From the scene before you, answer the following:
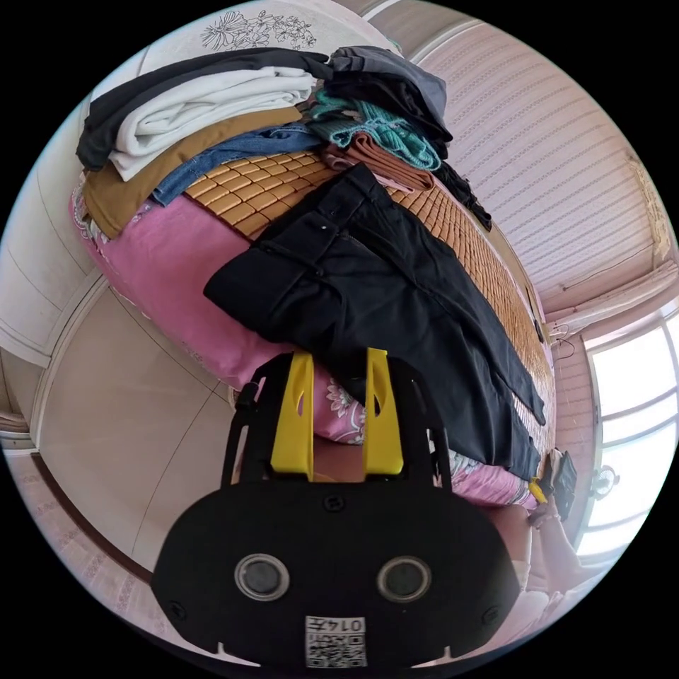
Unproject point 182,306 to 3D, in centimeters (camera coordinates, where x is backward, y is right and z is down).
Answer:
(-17.8, -17.7, -4.4)

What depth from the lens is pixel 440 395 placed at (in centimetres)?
26.3

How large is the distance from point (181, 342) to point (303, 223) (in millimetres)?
202

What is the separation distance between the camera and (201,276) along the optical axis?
0.181 m

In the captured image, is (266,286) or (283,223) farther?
(283,223)

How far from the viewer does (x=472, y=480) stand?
12.17 inches

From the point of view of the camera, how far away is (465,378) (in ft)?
0.955

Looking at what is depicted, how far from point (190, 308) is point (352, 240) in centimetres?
20.9

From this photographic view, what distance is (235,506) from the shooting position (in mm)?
42

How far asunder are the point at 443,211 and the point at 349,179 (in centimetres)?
52.1

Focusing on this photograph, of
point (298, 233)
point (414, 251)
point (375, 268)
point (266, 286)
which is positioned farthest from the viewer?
point (414, 251)

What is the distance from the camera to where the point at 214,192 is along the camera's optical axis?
0.197 meters

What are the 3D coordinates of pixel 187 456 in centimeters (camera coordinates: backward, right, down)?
(-52.9, -56.6, 40.5)

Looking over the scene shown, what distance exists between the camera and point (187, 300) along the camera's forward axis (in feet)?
0.583

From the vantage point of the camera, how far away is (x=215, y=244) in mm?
191

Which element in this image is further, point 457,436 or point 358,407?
point 457,436

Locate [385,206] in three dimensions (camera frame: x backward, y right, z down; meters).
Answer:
(-0.306, 0.081, -0.255)

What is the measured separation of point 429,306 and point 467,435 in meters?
0.229

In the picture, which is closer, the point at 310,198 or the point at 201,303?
the point at 201,303

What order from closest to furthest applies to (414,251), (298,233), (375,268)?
(298,233), (375,268), (414,251)

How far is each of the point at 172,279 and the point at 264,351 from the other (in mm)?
140

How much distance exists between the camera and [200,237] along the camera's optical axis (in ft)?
0.604

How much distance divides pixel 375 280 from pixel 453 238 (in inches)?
19.43
